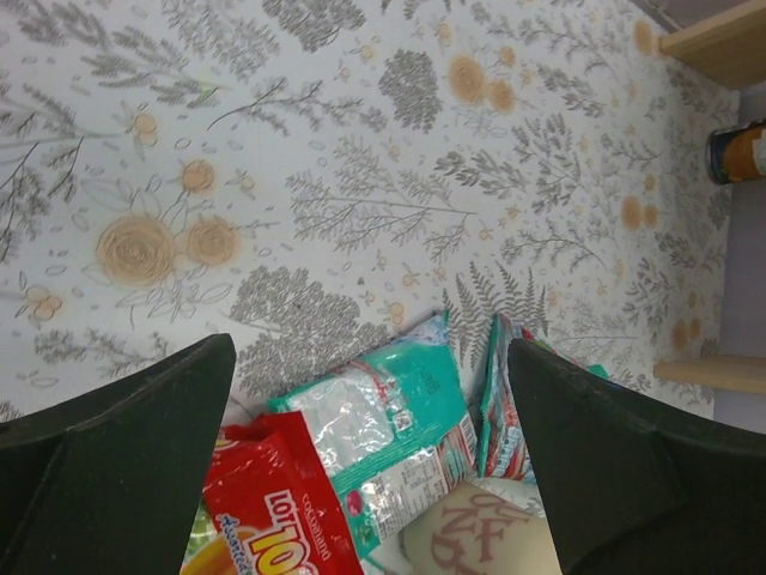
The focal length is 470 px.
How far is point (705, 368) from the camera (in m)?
0.536
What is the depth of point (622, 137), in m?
0.508
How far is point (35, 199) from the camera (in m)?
0.234
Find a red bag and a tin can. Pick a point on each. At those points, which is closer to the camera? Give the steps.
Red bag: pixel (272, 503), depth ≈ 25.0 cm
Tin can: pixel (735, 150), depth ≈ 57.8 cm
Comparison: 25.0 < 57.8
Answer: red bag
